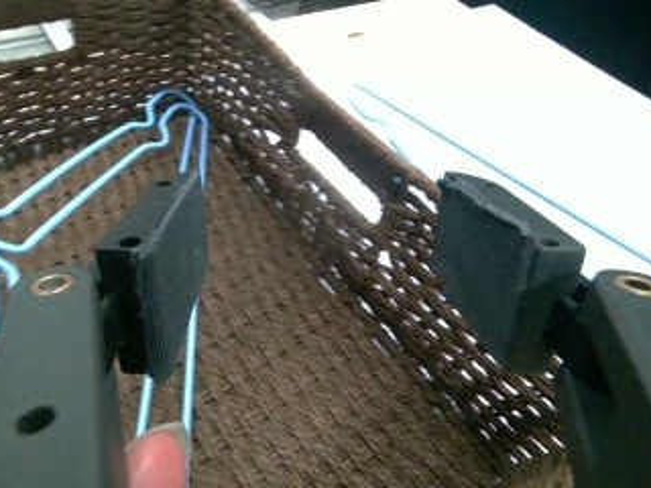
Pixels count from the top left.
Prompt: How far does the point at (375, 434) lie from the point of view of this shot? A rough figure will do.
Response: 25 centimeters

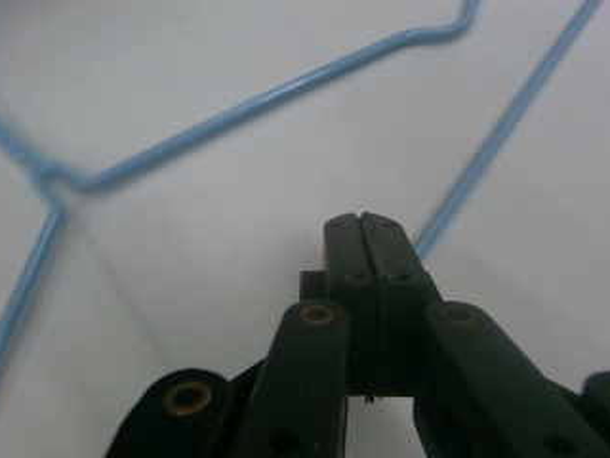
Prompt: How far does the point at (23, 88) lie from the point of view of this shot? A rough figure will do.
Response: 16 centimeters

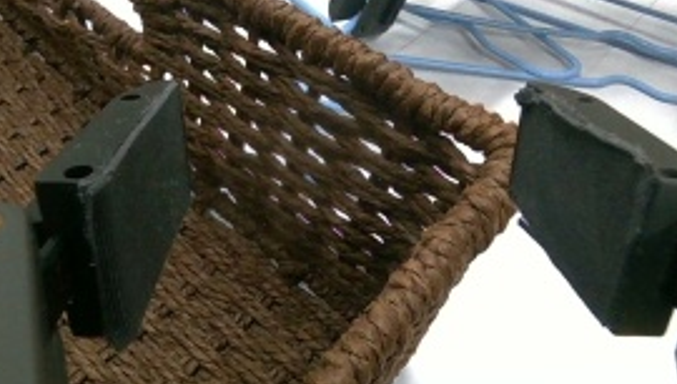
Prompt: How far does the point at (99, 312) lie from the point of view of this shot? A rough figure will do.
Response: 8 centimeters

